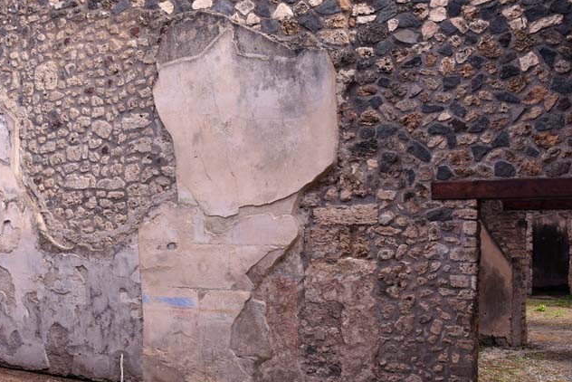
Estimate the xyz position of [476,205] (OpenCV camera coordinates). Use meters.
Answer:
(1.30, 0.10, 4.92)

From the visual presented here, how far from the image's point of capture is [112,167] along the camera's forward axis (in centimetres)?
604

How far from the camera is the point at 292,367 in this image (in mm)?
5354

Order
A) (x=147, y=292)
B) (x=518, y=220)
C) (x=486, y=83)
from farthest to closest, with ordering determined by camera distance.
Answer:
1. (x=518, y=220)
2. (x=147, y=292)
3. (x=486, y=83)

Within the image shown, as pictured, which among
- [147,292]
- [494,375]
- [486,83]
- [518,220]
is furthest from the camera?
[518,220]

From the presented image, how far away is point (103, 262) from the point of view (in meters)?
6.05

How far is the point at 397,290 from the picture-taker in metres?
5.08

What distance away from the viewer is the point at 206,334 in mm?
5648

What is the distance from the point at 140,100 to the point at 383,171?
2169 mm

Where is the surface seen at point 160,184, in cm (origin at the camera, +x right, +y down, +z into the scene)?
(-104, -6, 585)

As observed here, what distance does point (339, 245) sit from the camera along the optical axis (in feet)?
17.3

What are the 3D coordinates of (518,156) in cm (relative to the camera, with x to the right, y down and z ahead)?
(156, -23, 486)

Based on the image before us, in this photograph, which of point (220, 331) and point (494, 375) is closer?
point (220, 331)

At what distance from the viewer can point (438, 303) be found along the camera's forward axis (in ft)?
16.3

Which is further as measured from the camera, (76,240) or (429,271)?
(76,240)

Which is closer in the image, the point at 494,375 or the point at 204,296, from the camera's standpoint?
the point at 204,296

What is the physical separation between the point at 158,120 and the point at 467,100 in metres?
2.47

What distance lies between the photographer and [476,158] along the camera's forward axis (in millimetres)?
4960

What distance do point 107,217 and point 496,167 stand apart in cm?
321

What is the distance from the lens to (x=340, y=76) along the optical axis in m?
5.29

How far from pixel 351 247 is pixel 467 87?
1.39 meters

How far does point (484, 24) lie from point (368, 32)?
0.80 m

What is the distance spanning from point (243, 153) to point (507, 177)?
1.96m
